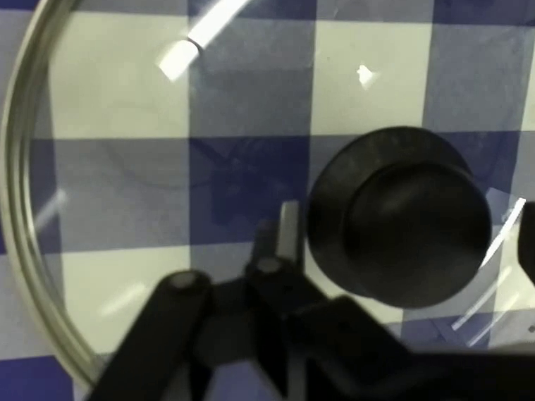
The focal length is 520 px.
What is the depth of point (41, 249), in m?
0.19
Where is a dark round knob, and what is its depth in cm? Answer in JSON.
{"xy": [398, 223], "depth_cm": 15.7}
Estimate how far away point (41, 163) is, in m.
0.18
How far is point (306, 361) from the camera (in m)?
0.10
